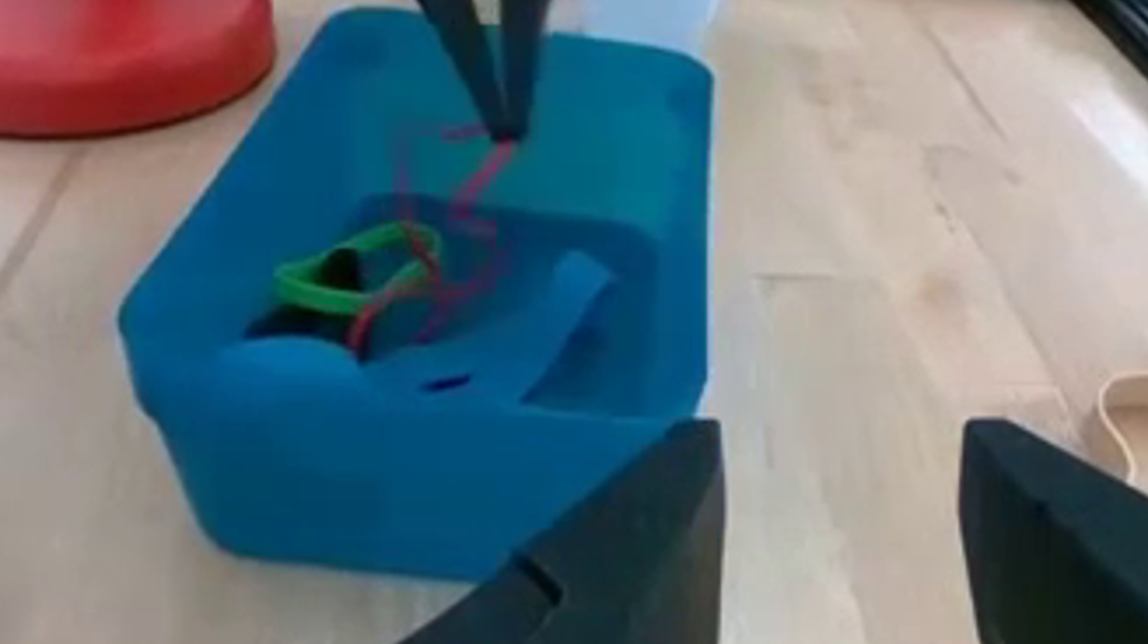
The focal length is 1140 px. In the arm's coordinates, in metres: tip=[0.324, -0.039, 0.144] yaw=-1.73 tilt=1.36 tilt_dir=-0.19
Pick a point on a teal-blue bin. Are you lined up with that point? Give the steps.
Teal-blue bin: pixel (397, 460)
Spot straight below the gripper: below the image
Offset right in the image ≈ -0.070 m
Offset up in the image ≈ 0.105 m
Image right, in the arm's axes = (cos(yaw), sin(yaw)) = (cos(-1.73), sin(-1.73)) = (-0.159, -0.987)
Image up, in the arm's axes = (-sin(yaw), cos(yaw)) = (0.987, -0.159)
Move = offset right · image right + offset up · image up = -0.070 · (-0.159, -0.987) + 0.105 · (0.987, -0.159) = (0.115, 0.052) m
Goal = tip + move = (0.324, -0.039) + (0.115, 0.052) = (0.439, 0.013) m
Distance to move = √(0.115² + 0.052²) = 0.126 m
Lined up (within 0.02 m)? 0.126 ≥ 0.02, so no
